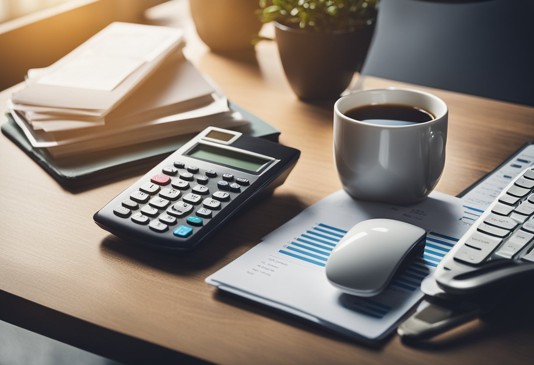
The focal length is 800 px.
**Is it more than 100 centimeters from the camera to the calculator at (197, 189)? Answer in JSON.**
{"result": false}

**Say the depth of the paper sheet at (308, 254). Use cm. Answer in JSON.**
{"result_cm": 58.6}

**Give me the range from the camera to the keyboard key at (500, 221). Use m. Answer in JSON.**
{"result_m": 0.570}

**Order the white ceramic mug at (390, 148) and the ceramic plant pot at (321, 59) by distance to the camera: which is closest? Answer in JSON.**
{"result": "white ceramic mug"}

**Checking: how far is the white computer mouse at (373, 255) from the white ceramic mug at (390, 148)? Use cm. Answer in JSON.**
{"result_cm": 11.0}

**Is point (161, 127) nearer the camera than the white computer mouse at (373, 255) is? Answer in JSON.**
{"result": false}

